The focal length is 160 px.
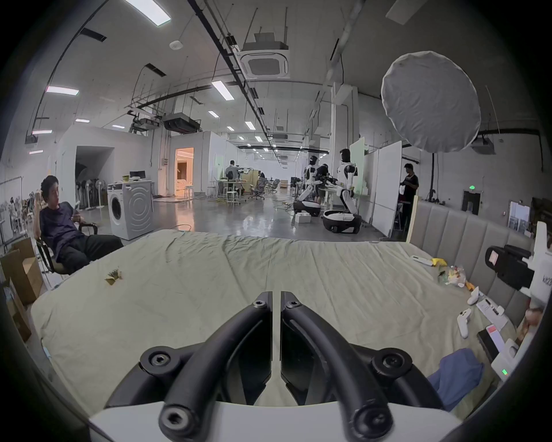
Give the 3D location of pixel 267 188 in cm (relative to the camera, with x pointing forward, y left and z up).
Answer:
(678.2, 36.8, 138.7)

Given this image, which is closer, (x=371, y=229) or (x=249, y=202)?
(x=371, y=229)

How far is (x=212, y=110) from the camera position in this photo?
6.027m

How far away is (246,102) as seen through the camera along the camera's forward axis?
5511mm

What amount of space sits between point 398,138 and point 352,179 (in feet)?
19.584

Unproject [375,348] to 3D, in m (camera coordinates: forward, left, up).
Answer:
(0.284, -0.252, -0.322)

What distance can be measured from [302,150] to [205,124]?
463.0cm

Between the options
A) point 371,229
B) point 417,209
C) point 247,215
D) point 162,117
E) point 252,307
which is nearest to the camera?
point 252,307

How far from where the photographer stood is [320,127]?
633.4 centimetres

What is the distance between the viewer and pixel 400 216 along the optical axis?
3448mm

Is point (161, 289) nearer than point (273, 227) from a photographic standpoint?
Yes

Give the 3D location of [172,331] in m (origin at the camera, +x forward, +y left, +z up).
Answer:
(0.303, 0.268, -0.283)

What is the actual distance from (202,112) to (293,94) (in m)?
4.097

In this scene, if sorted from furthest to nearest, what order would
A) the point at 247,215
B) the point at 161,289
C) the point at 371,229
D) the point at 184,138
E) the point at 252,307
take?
the point at 184,138 → the point at 247,215 → the point at 371,229 → the point at 161,289 → the point at 252,307

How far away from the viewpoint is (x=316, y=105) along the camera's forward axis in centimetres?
555.0

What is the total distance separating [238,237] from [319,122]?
7138 mm

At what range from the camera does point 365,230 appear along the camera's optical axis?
303.7 cm

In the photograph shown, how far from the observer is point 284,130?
24.072 feet

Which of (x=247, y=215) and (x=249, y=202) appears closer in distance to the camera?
(x=247, y=215)

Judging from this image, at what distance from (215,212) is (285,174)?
12.519 ft

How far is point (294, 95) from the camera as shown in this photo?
17.746 ft

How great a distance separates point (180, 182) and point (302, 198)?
5.424m

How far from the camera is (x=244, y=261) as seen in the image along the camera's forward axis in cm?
73.1
